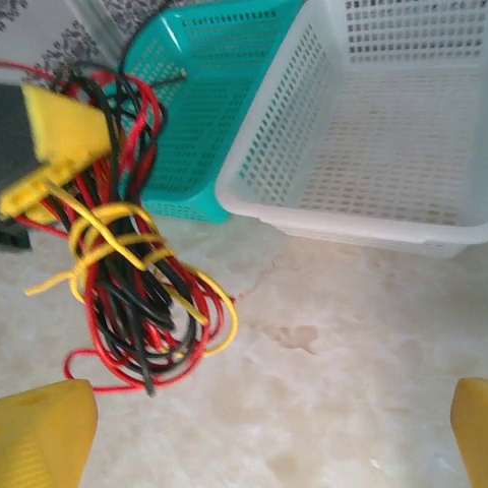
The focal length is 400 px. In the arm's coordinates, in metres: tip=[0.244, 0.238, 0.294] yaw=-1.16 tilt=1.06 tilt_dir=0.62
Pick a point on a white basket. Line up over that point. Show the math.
White basket: at (373, 229)
Going straight down, the gripper lands at: (391, 474)
Gap right in the picture ≈ 0.022 m, ignoring height (the point only appears left of the landing spot because of the viewpoint)
Gap up in the picture ≈ 0.163 m
Picture right, in the arm's axes = (cos(yaw), sin(yaw)) = (cos(-1.16), sin(-1.16)) = (0.399, -0.917)
Picture up, in the arm's axes = (-sin(yaw), cos(yaw)) = (0.917, 0.399)
Move = gap right · picture right + gap up · picture up = 0.022 · (0.399, -0.917) + 0.163 · (0.917, 0.399) = (0.158, 0.045) m
Goal = tip + move = (0.244, 0.238) + (0.158, 0.045) = (0.402, 0.283) m
Length of the move = √(0.158² + 0.045²) = 0.164 m
Already lined up (within 0.02 m)? 0.164 ≥ 0.02, so no
